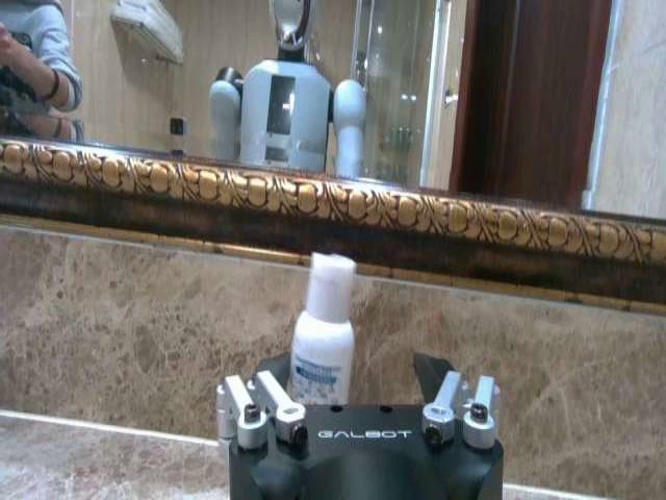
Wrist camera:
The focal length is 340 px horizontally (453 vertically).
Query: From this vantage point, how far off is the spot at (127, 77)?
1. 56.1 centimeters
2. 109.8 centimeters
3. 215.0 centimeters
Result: 3. 215.0 centimeters
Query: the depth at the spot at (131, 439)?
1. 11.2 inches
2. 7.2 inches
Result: 1. 11.2 inches
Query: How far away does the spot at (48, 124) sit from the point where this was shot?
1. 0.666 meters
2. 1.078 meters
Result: 2. 1.078 meters
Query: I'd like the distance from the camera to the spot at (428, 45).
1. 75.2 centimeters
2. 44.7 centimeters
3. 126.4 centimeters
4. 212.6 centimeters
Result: 4. 212.6 centimeters
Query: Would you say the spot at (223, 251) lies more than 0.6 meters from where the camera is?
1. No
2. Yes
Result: 1. No
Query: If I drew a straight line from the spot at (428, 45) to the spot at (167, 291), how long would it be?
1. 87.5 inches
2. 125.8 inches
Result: 1. 87.5 inches
